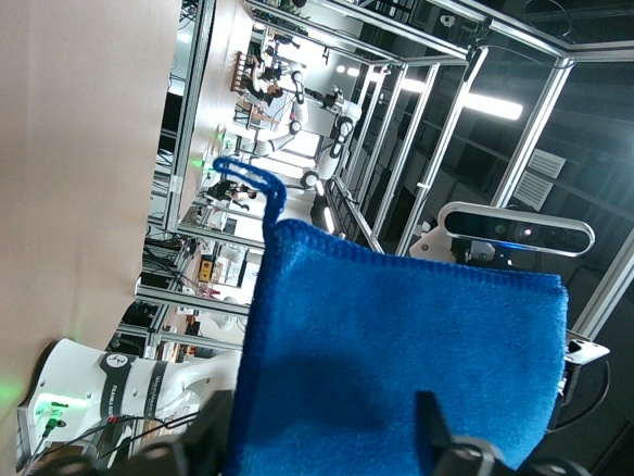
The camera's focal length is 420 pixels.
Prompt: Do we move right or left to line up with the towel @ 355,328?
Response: Right.

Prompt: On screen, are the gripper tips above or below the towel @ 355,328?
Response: Below.

